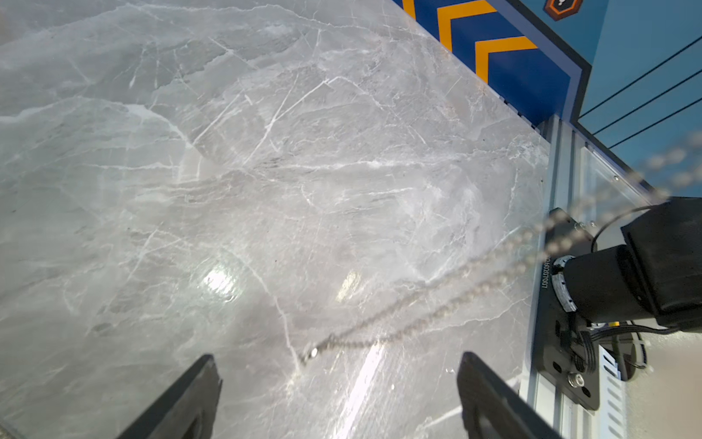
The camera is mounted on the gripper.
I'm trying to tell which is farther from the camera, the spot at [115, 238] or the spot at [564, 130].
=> The spot at [564, 130]
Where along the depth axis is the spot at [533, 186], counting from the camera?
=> ~38.1 centimeters
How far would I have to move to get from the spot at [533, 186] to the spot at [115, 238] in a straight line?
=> ~43.6 centimeters
